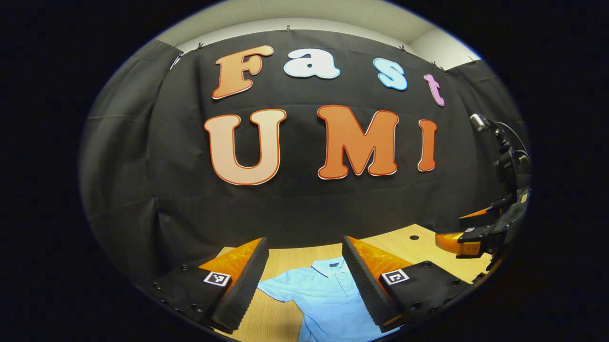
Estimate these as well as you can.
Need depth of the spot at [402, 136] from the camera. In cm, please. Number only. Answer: 56.7
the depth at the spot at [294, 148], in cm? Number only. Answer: 56.0
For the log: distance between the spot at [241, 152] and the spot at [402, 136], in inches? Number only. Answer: 27.3
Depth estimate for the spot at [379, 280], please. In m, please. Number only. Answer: 0.063
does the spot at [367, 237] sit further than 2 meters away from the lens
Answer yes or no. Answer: No.
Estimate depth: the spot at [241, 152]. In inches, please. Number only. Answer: 21.6
